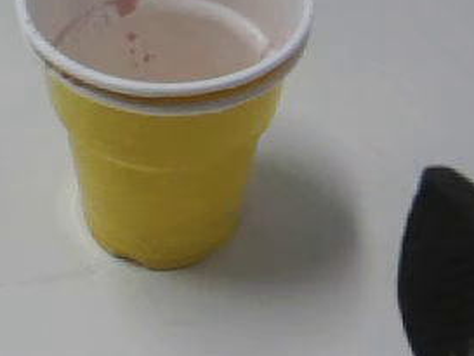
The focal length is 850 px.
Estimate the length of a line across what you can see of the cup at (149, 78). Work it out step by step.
Real span ≈ 6.3 cm
Endpoints: (22, 31), (268, 123)
Apparent span = √((268 − 22)² + (123 − 31)²) = 263 px
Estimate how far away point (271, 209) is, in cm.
26.0
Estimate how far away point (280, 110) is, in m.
0.290
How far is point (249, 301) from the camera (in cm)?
23.7
